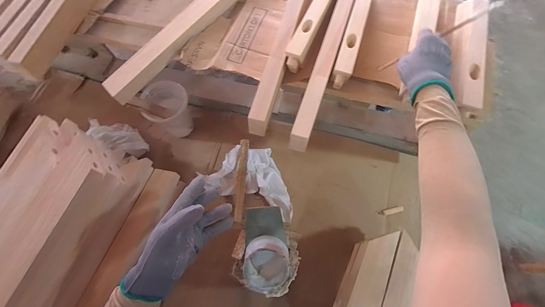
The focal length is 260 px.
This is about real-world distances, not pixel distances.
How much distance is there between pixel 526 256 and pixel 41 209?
1918mm

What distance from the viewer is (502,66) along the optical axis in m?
1.772

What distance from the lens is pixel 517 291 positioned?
1.341m

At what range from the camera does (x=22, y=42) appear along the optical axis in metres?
0.536

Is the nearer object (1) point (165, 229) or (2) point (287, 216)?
(1) point (165, 229)

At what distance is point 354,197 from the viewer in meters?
0.694

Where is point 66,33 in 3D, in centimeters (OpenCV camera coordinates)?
(-46.3, -26.9, 57.5)

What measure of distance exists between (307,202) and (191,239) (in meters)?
0.371

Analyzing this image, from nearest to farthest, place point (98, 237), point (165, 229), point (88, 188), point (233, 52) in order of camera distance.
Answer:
1. point (165, 229)
2. point (88, 188)
3. point (98, 237)
4. point (233, 52)

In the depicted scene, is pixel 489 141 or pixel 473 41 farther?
pixel 489 141

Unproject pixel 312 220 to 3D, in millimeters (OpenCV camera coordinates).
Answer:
(107, 179, 680)

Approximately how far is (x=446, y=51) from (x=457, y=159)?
182 millimetres

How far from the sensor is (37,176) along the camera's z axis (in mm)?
407

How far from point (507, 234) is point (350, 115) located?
143.8cm

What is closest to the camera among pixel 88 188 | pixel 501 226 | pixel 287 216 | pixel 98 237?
pixel 88 188

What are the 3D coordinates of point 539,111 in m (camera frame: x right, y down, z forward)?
(1.545, -0.241, 1.479)

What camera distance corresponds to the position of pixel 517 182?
1437 mm

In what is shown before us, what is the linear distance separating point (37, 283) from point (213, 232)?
0.263 m

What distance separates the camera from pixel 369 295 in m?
0.508

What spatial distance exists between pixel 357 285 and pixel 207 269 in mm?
365

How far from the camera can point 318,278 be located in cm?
63.0

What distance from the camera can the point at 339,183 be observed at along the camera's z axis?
69.7 cm

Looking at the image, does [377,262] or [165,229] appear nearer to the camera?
[165,229]
